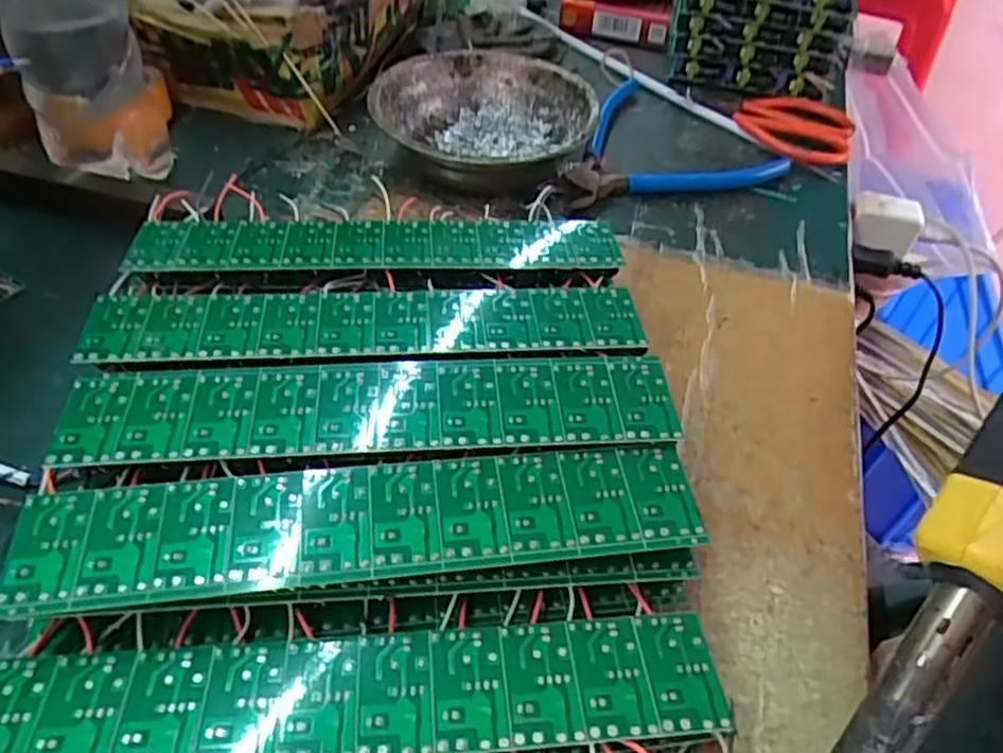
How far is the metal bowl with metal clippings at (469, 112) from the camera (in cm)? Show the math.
Opposite edges: (368, 90), (586, 145)
Actual size: about 13.0 cm
Size in the image = sqrt((586 - 368)^2 + (145 - 90)^2) = 225 px
Focal length: about 730 px
Depth = focal length * actual size / size in the image = 730 * 13.0 / 225 = 42.2 cm
